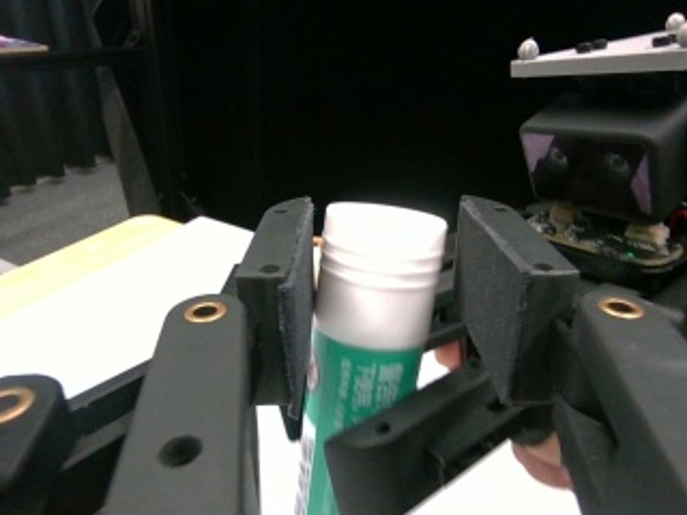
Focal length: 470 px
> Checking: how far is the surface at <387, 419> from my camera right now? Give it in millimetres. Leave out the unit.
94
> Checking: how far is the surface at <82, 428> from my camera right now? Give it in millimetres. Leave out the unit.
67
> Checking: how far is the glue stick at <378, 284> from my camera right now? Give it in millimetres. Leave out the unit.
100
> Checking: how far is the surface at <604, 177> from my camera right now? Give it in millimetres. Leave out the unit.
130
